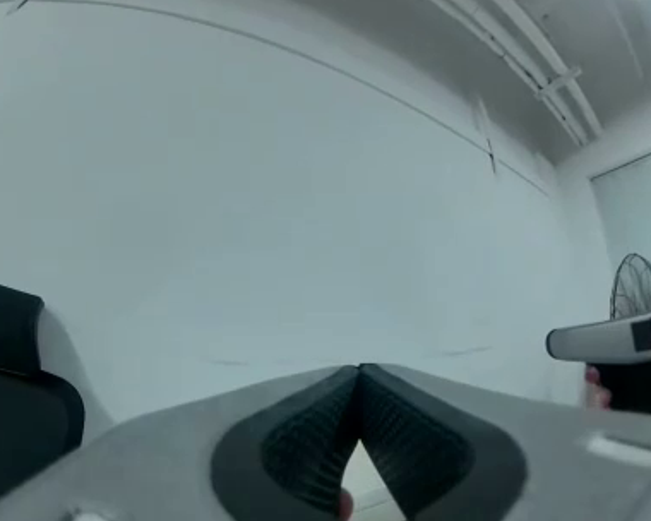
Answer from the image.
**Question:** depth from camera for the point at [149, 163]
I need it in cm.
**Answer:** 60.1 cm

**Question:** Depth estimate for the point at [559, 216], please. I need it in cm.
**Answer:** 166.9 cm

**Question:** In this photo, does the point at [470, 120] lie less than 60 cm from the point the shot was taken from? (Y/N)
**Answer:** N

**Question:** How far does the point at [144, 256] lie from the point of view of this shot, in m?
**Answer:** 0.564 m

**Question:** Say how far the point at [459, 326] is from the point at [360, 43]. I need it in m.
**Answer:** 1.440 m

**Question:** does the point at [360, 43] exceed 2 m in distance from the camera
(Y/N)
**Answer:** N

